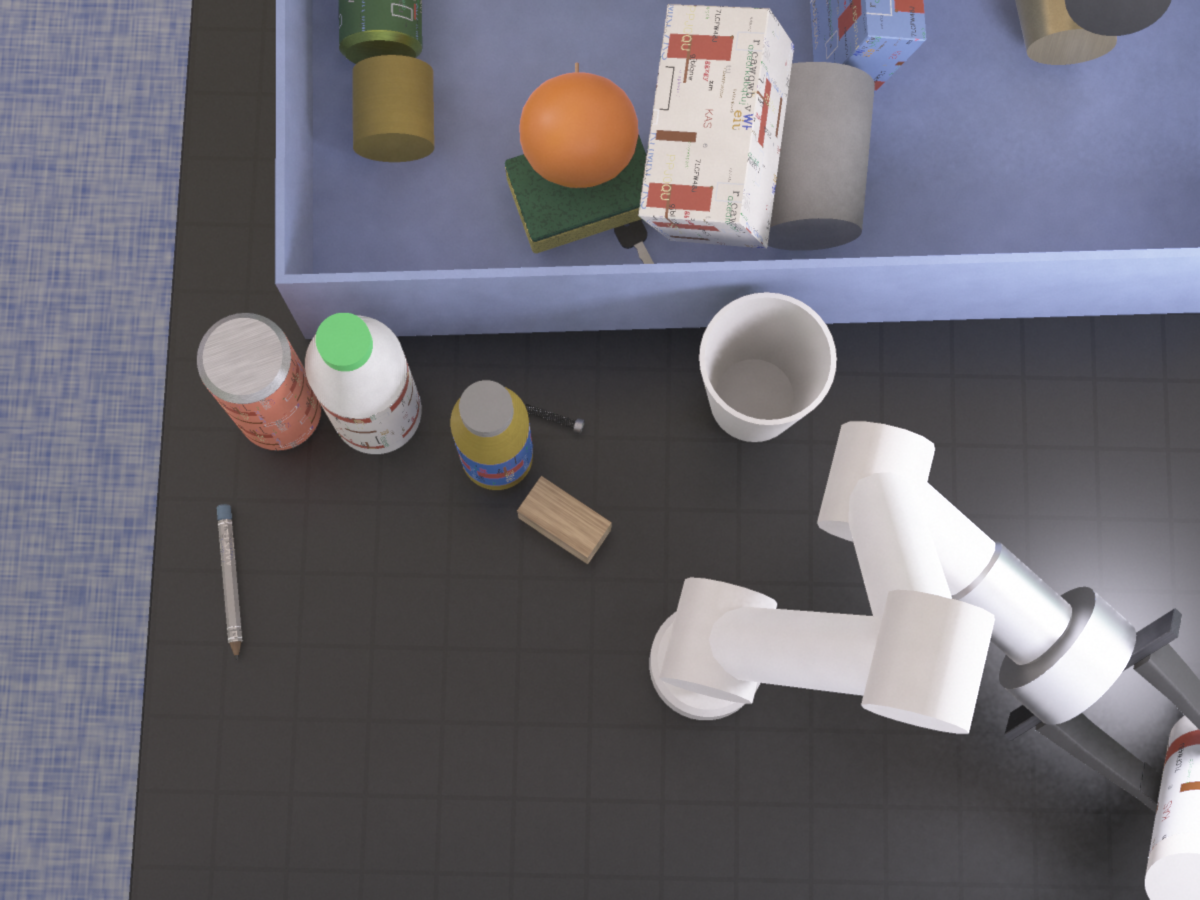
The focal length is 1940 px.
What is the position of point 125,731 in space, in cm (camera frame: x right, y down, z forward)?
(-48.9, 29.0, 200.1)

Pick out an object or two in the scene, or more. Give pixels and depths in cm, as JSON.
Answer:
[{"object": "bottle", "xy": [363, 383], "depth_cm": 108.5}, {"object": "cup", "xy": [765, 364], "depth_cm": 122.7}]

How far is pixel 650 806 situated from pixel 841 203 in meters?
0.382

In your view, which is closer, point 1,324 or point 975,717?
point 975,717

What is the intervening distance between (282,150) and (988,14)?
47.8cm

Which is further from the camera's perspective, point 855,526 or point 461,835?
point 461,835

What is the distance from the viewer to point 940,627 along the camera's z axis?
2.981 feet

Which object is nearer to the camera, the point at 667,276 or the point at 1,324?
the point at 667,276

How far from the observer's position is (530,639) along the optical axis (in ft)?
3.917

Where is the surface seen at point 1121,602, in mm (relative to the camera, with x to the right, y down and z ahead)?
(322, 94, 1200)

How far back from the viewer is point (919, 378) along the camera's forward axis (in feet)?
4.033

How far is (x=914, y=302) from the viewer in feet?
3.925

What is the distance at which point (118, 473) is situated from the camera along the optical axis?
80.99 inches

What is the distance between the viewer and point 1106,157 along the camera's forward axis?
125.8 cm

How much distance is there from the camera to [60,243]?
6.923 feet

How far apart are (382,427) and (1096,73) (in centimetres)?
52.3

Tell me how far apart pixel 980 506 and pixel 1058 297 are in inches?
5.42

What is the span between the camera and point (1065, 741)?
1094 mm
